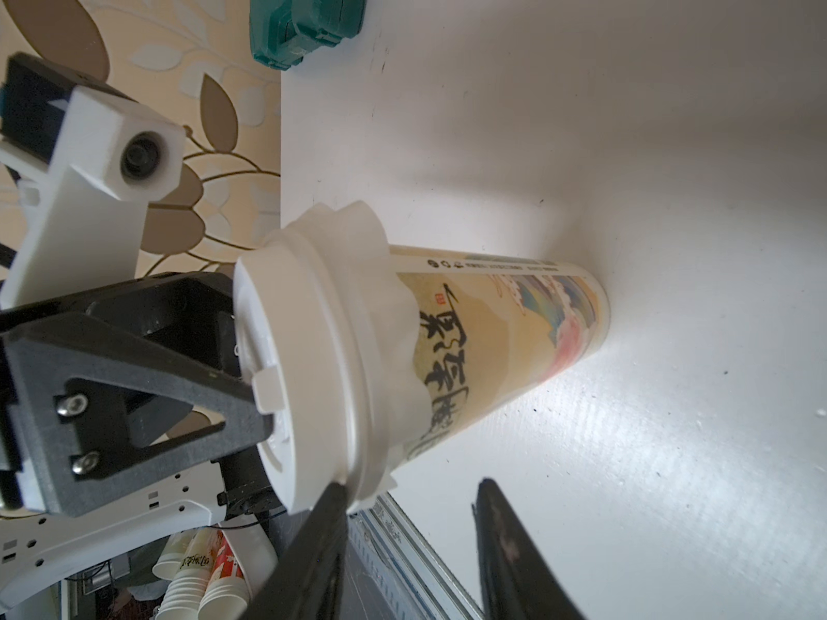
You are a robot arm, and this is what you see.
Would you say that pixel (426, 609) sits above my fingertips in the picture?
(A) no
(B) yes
A
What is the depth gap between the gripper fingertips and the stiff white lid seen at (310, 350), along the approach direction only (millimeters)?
7 mm
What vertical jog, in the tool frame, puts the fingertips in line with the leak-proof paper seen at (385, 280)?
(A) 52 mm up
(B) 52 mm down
A
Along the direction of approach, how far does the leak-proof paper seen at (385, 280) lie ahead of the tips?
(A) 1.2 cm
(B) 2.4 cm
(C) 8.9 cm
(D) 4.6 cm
B
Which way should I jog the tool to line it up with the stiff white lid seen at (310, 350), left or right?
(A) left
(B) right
A
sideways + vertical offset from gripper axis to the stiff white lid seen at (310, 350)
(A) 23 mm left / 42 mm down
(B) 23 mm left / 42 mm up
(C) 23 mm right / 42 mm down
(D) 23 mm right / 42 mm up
B
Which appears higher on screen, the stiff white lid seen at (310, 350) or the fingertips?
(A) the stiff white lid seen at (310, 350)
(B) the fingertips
A
